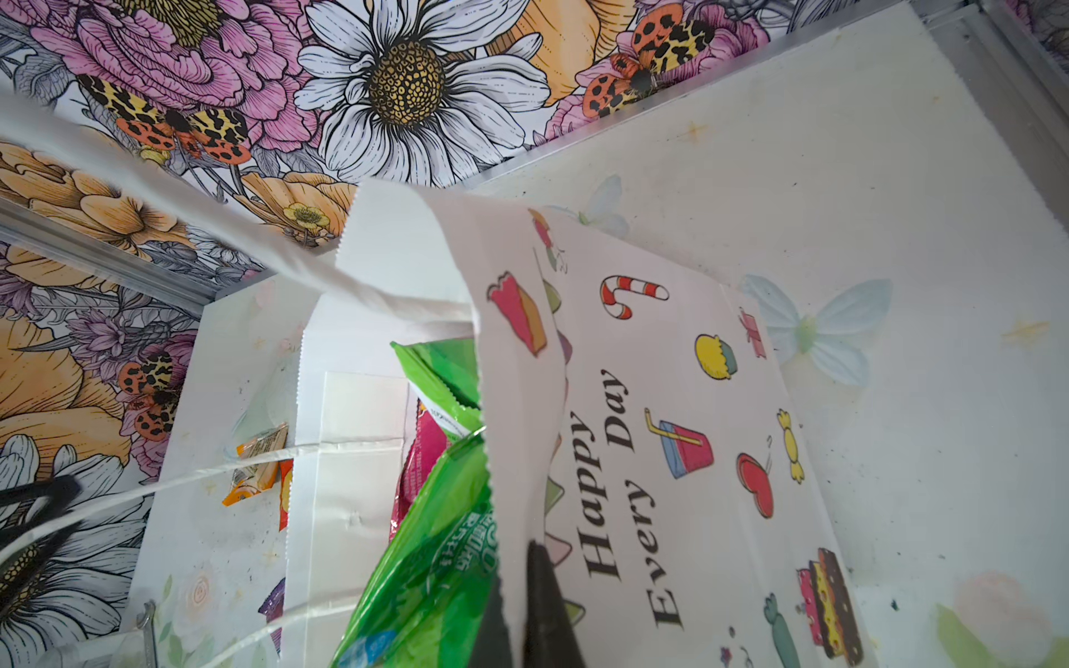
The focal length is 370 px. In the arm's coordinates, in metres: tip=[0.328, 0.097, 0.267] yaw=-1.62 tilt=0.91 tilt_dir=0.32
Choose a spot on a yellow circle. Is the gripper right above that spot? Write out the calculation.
Yellow circle: pixel (707, 346)
Spot straight below the gripper: (648, 522)
Gap right in the picture ≈ 0.059 m
Gap up in the picture ≈ 0.088 m
Picture right, in the arm's axes = (cos(yaw), sin(yaw)) = (cos(-1.62), sin(-1.62)) = (-0.049, -0.999)
Picture up, in the arm's axes = (-sin(yaw), cos(yaw)) = (0.999, -0.049)
Move = gap right × picture right + gap up × picture up = 0.059 × (-0.049, -0.999) + 0.088 × (0.999, -0.049) = (0.085, -0.063) m
Target = tip + move = (0.328, 0.097) + (0.085, -0.063) = (0.413, 0.034) m
Length of the move = √(0.085² + (-0.063)²) = 0.106 m
Lined up (within 0.02 m)? 0.106 ≥ 0.02, so no
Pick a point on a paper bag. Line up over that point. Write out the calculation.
Paper bag: pixel (651, 469)
Spot straight below the gripper: (648, 522)
Gap right in the picture ≈ 0.029 m
Gap up in the picture ≈ 0.024 m
Picture right, in the arm's axes = (cos(yaw), sin(yaw)) = (cos(-1.62), sin(-1.62)) = (-0.049, -0.999)
Picture up, in the arm's axes = (-sin(yaw), cos(yaw)) = (0.999, -0.049)
Move = gap right × picture right + gap up × picture up = 0.029 × (-0.049, -0.999) + 0.024 × (0.999, -0.049) = (0.023, -0.030) m
Target = tip + move = (0.328, 0.097) + (0.023, -0.030) = (0.351, 0.067) m
Length of the move = √(0.023² + (-0.030)²) = 0.038 m
Already lined up (within 0.02 m)? 0.038 ≥ 0.02, so no
